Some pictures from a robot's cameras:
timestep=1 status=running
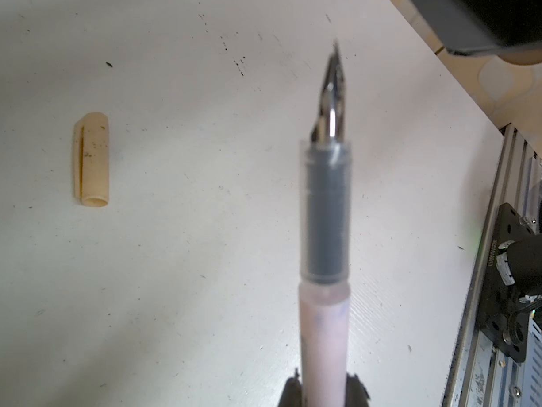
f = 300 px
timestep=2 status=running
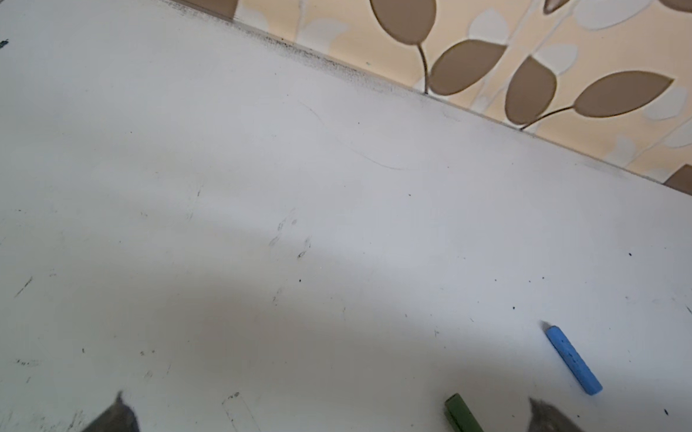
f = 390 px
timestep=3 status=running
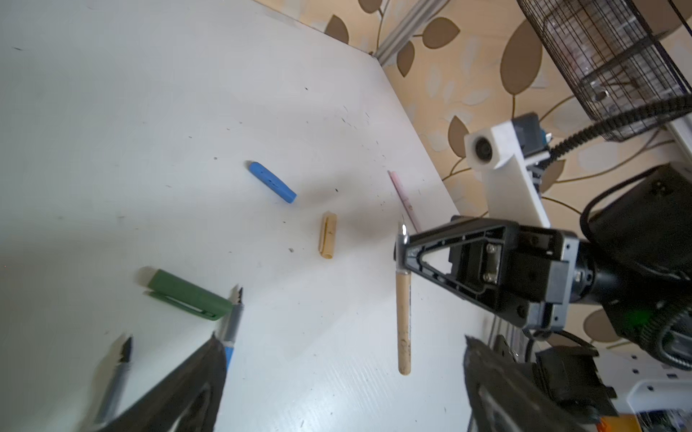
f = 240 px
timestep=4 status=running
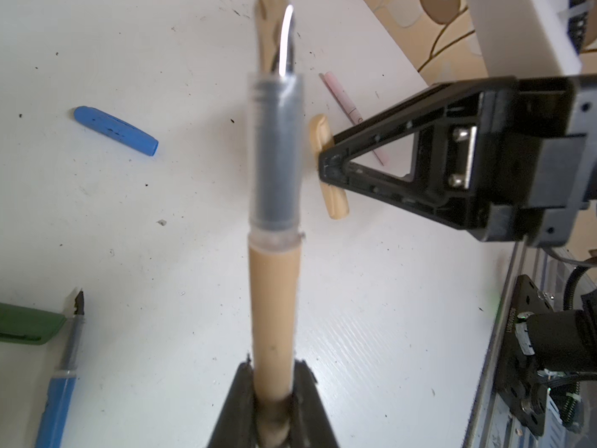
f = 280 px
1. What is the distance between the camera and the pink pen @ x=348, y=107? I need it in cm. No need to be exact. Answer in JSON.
{"result_cm": 38}
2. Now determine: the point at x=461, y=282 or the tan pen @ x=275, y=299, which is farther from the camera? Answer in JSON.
{"result": "point at x=461, y=282"}
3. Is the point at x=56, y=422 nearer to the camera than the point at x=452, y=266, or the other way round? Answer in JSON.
{"result": "point at x=56, y=422"}
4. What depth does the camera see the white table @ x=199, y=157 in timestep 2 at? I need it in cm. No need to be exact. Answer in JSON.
{"result_cm": 34}
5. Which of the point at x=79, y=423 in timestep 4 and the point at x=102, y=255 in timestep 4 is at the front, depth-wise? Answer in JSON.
{"result": "point at x=79, y=423 in timestep 4"}
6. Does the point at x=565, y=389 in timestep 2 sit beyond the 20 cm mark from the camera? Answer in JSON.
{"result": true}
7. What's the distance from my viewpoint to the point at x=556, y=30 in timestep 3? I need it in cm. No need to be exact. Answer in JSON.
{"result_cm": 50}
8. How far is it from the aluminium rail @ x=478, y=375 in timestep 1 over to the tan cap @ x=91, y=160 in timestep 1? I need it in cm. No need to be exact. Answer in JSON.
{"result_cm": 36}
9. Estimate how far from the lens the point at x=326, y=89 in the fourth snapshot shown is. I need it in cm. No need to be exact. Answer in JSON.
{"result_cm": 38}
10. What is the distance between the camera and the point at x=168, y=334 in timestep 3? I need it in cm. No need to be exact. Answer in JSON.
{"result_cm": 17}
